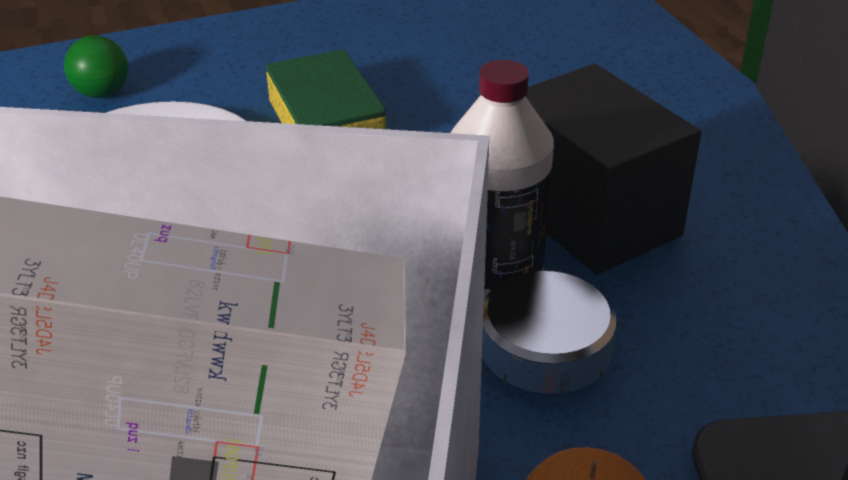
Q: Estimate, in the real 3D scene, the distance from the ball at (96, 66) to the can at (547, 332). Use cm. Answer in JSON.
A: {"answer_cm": 47.9}
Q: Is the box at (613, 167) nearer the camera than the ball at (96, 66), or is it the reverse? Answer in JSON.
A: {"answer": "box"}
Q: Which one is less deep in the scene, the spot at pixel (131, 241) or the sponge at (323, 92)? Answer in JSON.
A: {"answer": "spot at pixel (131, 241)"}
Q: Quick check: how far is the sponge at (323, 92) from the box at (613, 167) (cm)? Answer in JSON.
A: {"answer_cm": 28.5}
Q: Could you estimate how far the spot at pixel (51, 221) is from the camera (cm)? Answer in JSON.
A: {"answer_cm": 43.2}
